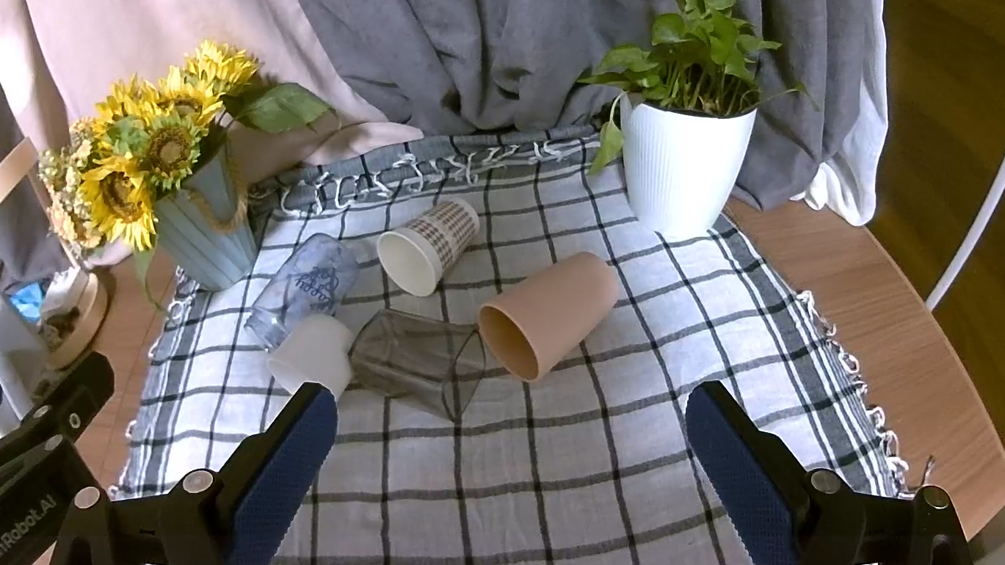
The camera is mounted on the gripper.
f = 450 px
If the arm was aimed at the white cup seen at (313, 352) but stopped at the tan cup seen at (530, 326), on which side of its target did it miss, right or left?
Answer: right
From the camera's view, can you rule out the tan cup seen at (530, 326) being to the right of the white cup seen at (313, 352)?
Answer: no
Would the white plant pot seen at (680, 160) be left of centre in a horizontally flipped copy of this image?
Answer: yes
